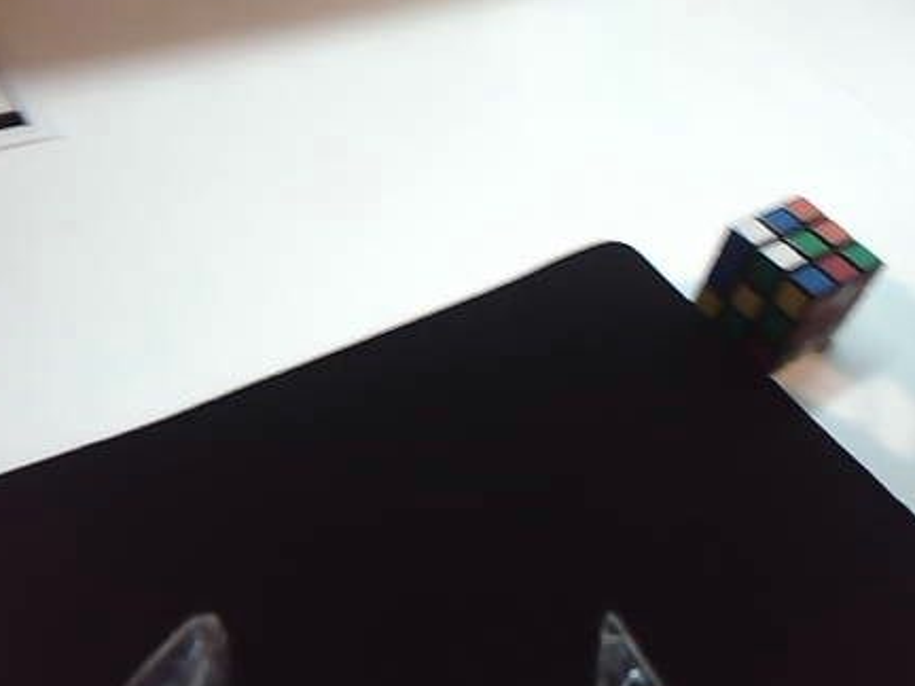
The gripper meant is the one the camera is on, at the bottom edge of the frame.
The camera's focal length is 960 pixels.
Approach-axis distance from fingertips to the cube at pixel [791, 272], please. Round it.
About 0.34 metres.

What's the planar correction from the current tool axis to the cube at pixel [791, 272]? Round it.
0.14 metres to the right; 0.14 metres down.

